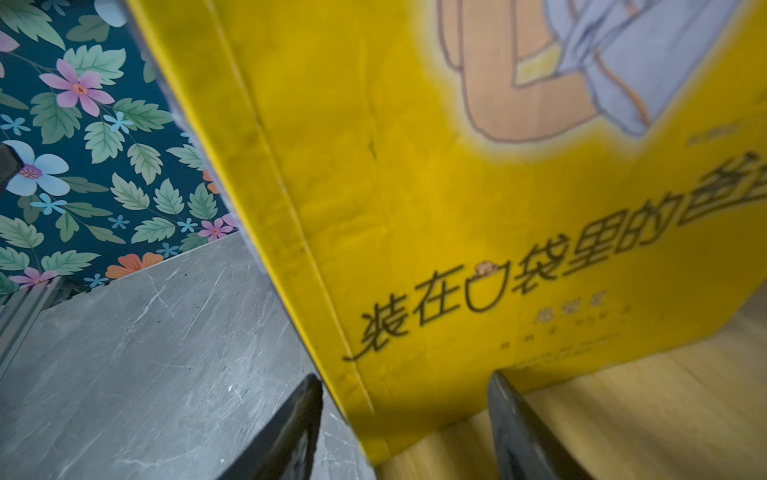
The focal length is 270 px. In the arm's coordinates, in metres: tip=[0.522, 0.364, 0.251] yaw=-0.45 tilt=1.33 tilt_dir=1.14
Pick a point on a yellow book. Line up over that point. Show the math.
Yellow book: pixel (414, 187)
Going straight down, the gripper lands at: (397, 385)
Gap right in the image ≈ 0.009 m
Gap up in the image ≈ 0.007 m
Image right, in the arm's axes = (cos(yaw), sin(yaw)) = (cos(-0.45), sin(-0.45)) = (0.900, -0.435)
Image up, in the arm's axes = (-sin(yaw), cos(yaw)) = (0.435, 0.900)
Move = gap right * image right + gap up * image up = 0.009 * (0.900, -0.435) + 0.007 * (0.435, 0.900) = (0.011, 0.002) m
Target = tip + move = (0.522, 0.364) + (0.011, 0.002) = (0.533, 0.366) m
Length of the move = sqrt(0.011^2 + 0.002^2) = 0.011 m
Lined up already (within 0.02 m)? 0.011 < 0.02, so yes
